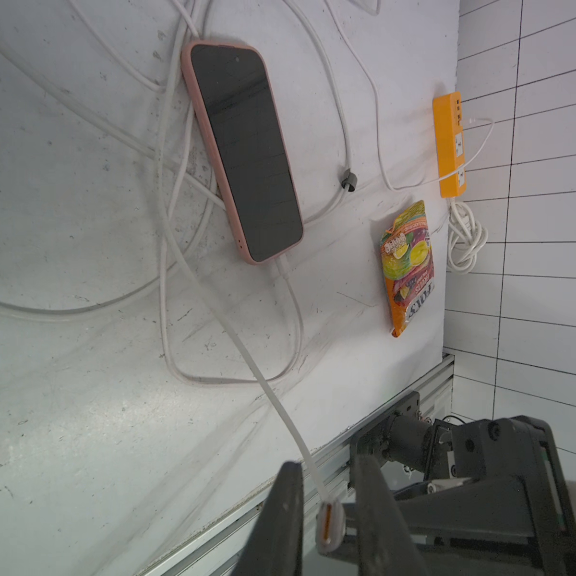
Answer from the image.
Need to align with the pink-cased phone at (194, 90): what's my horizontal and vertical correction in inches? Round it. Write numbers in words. left three inches, then up four inches
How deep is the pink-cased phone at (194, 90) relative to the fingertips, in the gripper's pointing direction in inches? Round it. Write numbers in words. seven inches
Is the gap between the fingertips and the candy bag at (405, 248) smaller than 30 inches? yes
